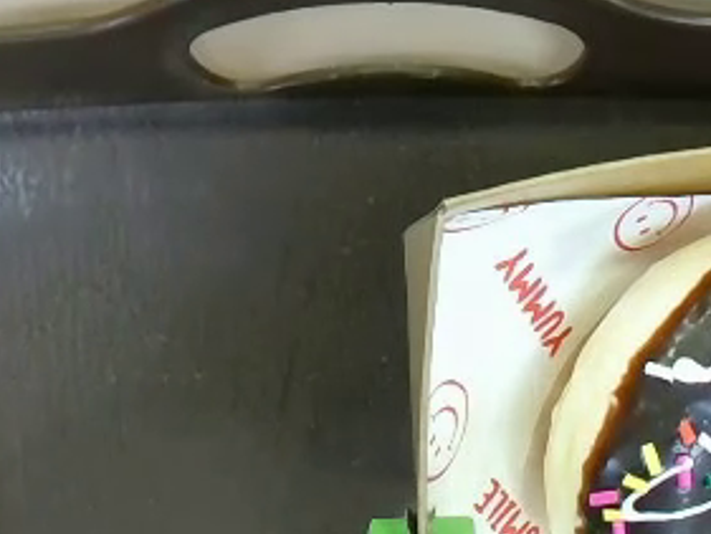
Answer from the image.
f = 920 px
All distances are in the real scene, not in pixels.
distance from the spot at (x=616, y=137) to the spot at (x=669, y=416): 3 inches
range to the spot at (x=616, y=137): 8 inches
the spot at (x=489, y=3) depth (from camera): 7 inches
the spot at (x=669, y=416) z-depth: 6 inches
